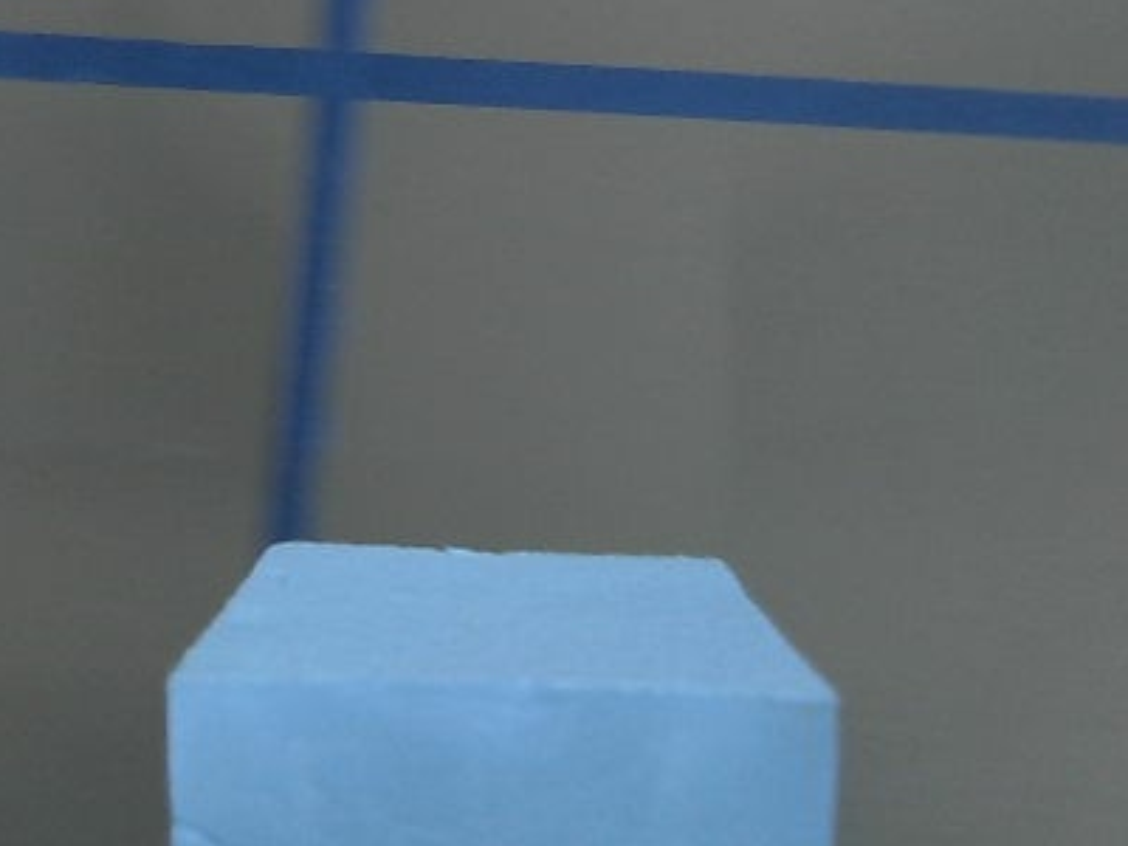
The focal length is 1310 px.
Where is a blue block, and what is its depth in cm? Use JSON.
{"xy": [435, 743], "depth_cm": 12.5}
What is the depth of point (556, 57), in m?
0.282
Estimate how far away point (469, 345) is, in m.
0.282
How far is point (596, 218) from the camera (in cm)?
28.2
